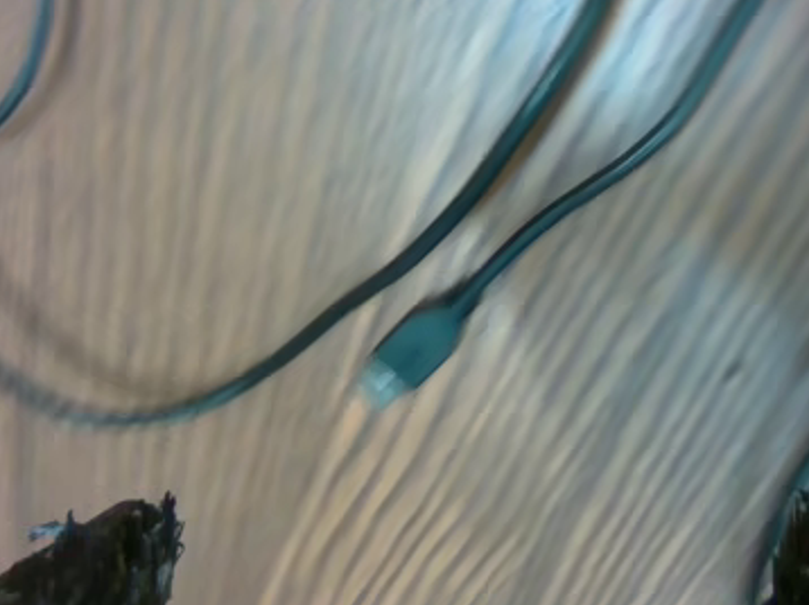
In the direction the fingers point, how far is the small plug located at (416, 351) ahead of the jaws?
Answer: 4.2 in
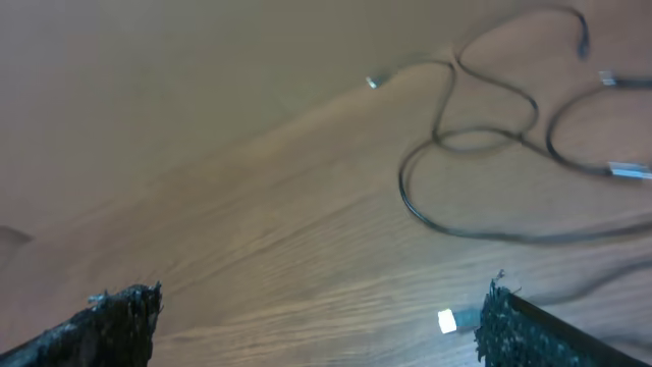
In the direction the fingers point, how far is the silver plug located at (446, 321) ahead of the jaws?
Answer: 6.1 in
